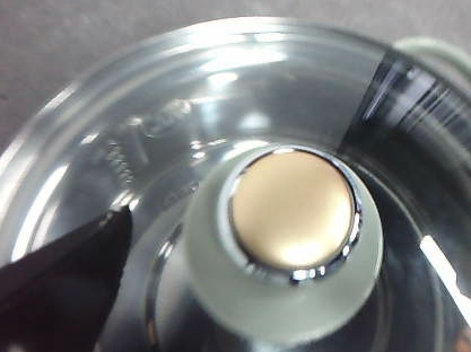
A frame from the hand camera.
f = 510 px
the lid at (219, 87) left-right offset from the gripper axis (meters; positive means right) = -0.045
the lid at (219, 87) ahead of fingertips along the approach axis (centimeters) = 14.2
